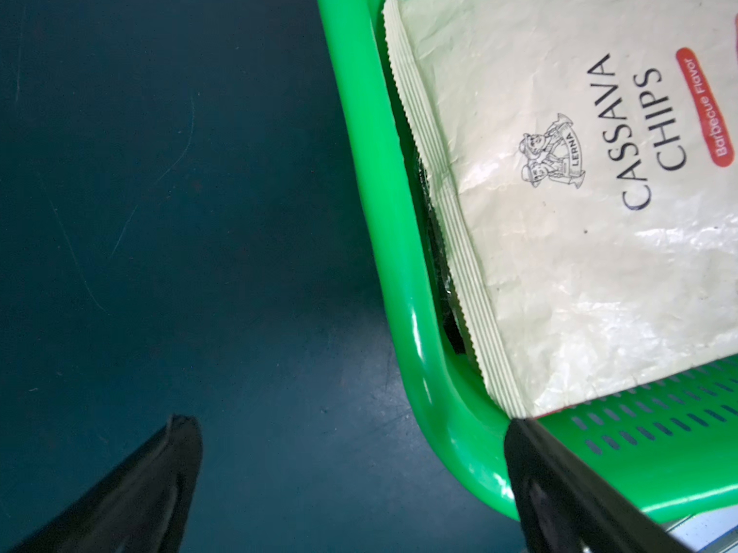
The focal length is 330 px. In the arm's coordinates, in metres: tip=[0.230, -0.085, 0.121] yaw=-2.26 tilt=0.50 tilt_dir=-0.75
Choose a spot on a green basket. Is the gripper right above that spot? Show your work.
Green basket: at (712, 438)
Where the gripper would land: (349, 344)
Gap right in the image ≈ 0.136 m
Gap up in the image ≈ -0.015 m
Image right, in the arm's axes = (cos(yaw), sin(yaw)) = (cos(-2.26), sin(-2.26)) = (-0.636, -0.772)
Image up, in the arm's axes = (-sin(yaw), cos(yaw)) = (0.772, -0.636)
Move = gap right * image right + gap up * image up = 0.136 * (-0.636, -0.772) + (-0.015) * (0.772, -0.636) = (-0.098, -0.095) m
New position = tip + move = (0.230, -0.085) + (-0.098, -0.095) = (0.132, -0.180) m
Distance to move = sqrt((-0.098)^2 + (-0.095)^2) = 0.136 m
Lined up (within 0.02 m)? 0.136 >= 0.02, so no
